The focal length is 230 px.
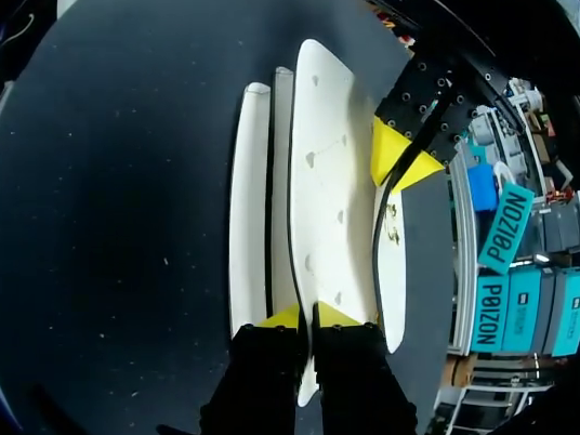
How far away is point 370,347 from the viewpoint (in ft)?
0.227

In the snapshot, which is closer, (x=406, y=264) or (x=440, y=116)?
(x=440, y=116)

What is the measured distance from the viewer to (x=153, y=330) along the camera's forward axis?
10.2cm

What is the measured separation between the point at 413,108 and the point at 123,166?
0.167m

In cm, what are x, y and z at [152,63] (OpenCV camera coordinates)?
(-10.2, -10.9, 11.3)

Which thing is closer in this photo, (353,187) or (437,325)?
(353,187)

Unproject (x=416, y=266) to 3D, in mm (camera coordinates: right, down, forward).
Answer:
(177, 70, 283)

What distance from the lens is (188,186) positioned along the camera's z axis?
0.128 metres

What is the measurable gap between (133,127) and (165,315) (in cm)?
11.2

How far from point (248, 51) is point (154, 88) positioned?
0.309ft

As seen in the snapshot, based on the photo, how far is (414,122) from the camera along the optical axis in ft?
0.346

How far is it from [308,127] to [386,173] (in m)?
0.057

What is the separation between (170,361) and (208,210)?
97 mm

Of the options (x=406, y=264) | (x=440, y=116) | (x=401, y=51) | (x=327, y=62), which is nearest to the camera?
(x=440, y=116)

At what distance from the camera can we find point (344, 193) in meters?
0.128

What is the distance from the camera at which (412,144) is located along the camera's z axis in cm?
11.9

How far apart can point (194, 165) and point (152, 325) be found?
99 millimetres

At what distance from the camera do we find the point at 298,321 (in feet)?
0.295

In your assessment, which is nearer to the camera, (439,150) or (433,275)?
(439,150)

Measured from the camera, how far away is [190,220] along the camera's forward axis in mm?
126

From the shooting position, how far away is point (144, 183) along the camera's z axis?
0.366 feet

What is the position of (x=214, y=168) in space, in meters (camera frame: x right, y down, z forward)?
(-0.048, -0.031, 0.139)

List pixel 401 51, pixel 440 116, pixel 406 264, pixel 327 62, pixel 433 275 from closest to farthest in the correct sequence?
pixel 440 116 → pixel 327 62 → pixel 406 264 → pixel 433 275 → pixel 401 51
